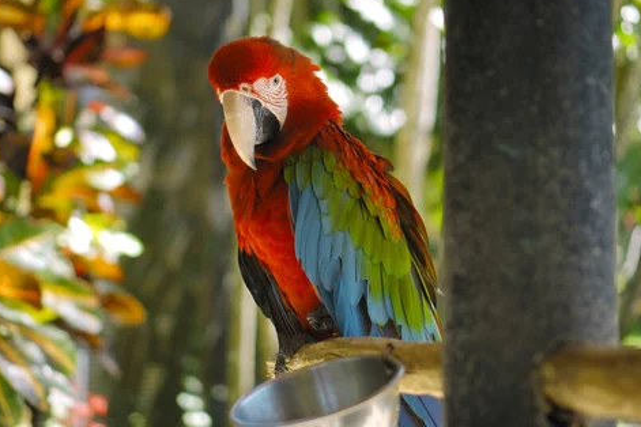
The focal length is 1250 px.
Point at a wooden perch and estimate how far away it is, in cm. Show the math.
Location: (403, 351)
Edges: (302, 347), (441, 369)
Apparent span = sqrt((441 - 302)^2 + (369 - 347)^2) = 141 px
Physical span: about 15.0 cm
Distance from the camera = focal length * physical span / apparent span = 1250 * 15.0 / 141 = 133.0 cm
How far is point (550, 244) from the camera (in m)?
1.151
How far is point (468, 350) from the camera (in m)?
1.164
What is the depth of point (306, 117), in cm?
173.8
